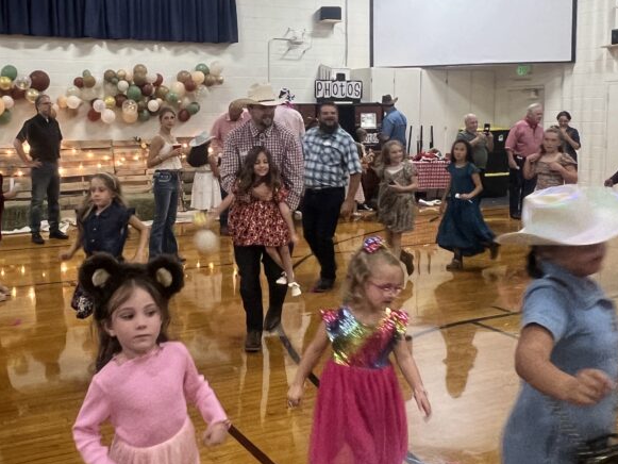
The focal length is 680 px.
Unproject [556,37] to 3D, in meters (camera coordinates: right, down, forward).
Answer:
(4.10, -3.25, 11.62)

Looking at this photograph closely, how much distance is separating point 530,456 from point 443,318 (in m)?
3.36

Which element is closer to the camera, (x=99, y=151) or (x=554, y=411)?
(x=554, y=411)

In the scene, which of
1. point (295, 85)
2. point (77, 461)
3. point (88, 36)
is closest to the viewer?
point (77, 461)

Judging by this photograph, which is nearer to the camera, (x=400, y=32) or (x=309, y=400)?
(x=309, y=400)

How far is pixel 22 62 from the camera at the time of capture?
29.8ft

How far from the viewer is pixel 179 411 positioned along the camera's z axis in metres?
1.98

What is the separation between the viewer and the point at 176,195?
231 inches

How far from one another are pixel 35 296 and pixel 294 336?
7.72 ft

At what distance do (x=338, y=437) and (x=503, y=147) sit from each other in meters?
10.2

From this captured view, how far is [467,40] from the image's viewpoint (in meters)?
11.9

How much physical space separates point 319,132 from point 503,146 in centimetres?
714

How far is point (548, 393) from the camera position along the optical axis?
1731 mm

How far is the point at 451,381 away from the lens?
4065mm

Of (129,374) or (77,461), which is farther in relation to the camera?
(77,461)

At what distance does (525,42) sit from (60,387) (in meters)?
10.3

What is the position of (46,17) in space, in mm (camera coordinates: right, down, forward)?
(-3700, -3019, 9082)

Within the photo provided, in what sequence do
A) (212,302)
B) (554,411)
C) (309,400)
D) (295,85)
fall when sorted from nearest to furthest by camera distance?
(554,411) → (309,400) → (212,302) → (295,85)

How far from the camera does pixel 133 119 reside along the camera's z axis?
32.0 ft

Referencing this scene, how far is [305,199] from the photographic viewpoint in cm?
571

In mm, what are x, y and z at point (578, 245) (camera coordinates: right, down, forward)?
(655, 28, 1761)

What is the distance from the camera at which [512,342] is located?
4738mm

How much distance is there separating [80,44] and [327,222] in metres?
5.80
